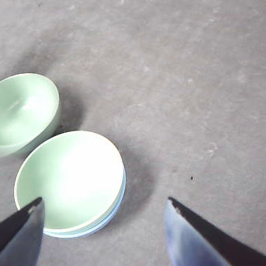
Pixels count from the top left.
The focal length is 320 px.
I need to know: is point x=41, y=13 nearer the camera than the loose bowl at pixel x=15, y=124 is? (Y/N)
N
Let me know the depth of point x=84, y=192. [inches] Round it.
about 16 in
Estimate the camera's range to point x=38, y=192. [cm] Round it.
about 40 cm
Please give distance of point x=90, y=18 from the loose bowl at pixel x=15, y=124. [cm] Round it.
about 26 cm
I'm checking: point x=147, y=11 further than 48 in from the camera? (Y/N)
N
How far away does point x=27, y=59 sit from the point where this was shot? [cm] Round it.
about 59 cm
